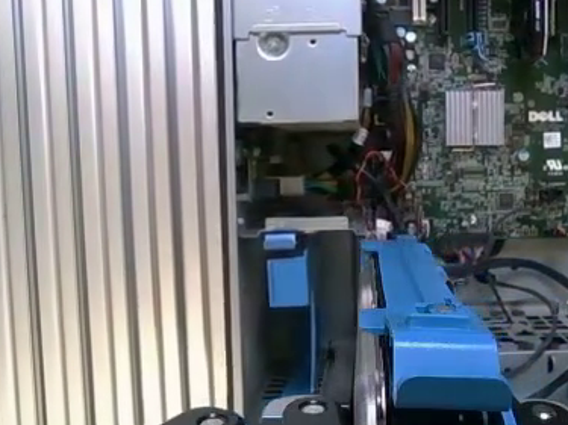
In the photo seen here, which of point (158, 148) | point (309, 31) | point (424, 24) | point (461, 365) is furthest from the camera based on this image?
point (158, 148)

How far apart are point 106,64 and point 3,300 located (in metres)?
0.22

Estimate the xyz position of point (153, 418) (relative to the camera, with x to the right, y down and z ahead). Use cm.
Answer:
(-10.9, 17.4, 53.0)

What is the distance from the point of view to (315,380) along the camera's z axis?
0.38 metres

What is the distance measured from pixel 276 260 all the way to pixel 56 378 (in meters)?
0.30

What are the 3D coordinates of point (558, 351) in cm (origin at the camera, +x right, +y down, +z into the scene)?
(17.9, 9.1, 37.5)

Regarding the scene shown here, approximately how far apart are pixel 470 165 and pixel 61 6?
0.36 m

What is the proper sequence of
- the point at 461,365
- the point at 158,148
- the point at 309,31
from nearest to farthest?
the point at 461,365 < the point at 309,31 < the point at 158,148

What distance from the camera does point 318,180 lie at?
39.8 cm

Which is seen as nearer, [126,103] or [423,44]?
[423,44]

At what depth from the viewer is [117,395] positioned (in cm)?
53.3

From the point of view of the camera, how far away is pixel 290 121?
32.0 centimetres

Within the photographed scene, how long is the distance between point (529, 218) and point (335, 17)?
0.804ft

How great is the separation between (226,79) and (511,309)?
299 millimetres

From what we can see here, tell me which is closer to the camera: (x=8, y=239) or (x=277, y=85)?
(x=277, y=85)

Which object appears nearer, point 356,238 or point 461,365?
point 461,365

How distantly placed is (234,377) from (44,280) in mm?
272

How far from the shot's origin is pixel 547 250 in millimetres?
464

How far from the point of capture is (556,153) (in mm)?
446

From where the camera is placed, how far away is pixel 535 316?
0.45m

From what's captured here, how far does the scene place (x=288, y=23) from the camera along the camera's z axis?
314 mm

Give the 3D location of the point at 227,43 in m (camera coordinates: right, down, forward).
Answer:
(-0.029, -0.089, 0.316)

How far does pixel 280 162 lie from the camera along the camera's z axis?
0.38m
